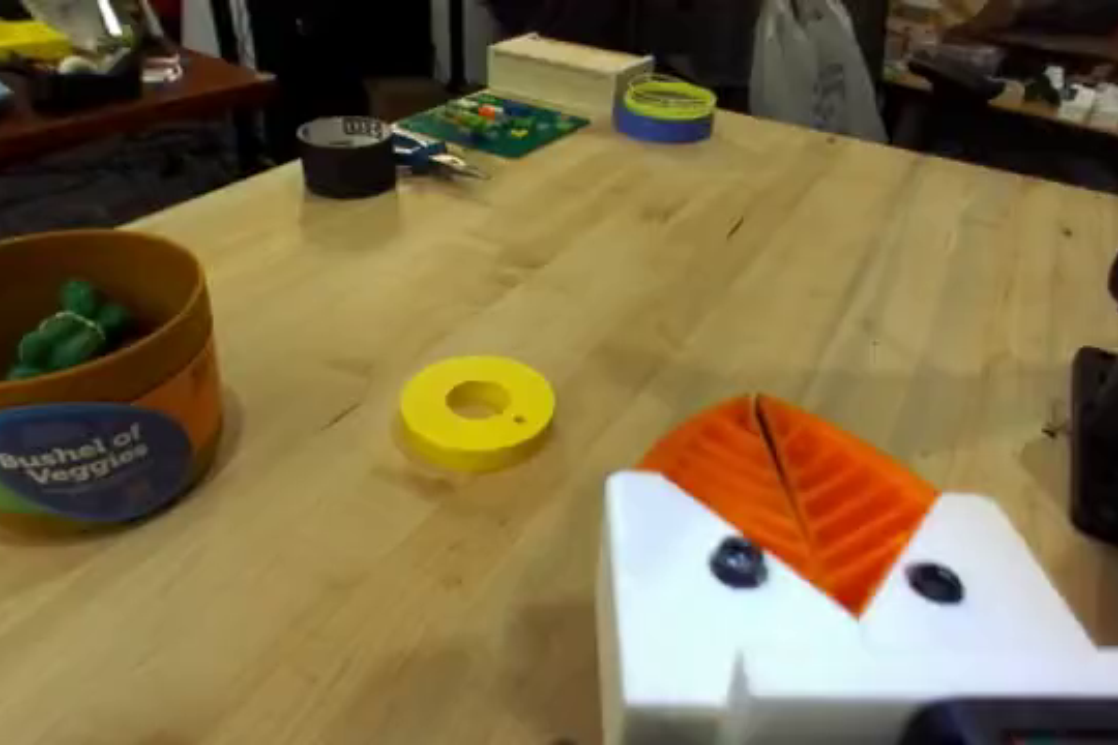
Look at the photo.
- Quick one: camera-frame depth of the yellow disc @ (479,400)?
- 45.0 cm
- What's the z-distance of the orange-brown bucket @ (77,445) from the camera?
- 31.6 cm
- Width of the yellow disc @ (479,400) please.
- 8.3 cm
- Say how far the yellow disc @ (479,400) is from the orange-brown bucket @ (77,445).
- 20.3 cm
